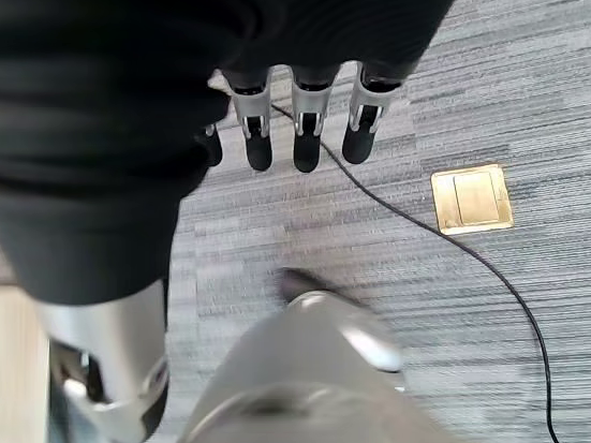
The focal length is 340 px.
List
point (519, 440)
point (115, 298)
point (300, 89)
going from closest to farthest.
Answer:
1. point (115, 298)
2. point (300, 89)
3. point (519, 440)

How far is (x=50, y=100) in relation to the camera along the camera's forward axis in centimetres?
4.4

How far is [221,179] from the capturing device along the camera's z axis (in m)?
0.636

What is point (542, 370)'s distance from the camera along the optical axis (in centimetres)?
49.7

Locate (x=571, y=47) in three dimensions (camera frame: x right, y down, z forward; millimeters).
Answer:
(425, -267, 563)

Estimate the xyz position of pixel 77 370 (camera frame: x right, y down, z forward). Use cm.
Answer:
(-4.5, 3.1, 6.6)

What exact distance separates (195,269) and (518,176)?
1.820 feet

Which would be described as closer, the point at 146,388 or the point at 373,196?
the point at 146,388

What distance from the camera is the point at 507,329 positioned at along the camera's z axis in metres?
0.508

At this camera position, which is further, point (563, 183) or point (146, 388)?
point (563, 183)

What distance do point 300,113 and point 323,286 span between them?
1.399 ft

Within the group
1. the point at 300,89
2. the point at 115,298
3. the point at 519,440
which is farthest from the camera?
the point at 519,440

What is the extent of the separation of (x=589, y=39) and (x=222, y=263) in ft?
2.260

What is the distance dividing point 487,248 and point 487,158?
0.141m

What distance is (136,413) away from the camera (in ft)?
0.251

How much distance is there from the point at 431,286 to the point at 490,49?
38.9 cm

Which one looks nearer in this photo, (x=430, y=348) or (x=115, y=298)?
(x=115, y=298)

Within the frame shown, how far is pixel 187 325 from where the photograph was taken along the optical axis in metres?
0.601

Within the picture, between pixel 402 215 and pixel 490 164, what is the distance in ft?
0.499

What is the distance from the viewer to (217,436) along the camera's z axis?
0.190m

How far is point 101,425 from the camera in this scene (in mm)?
76

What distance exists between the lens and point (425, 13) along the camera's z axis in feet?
0.276

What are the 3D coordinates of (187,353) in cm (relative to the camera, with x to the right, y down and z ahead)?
(-19.7, 24.0, 59.1)
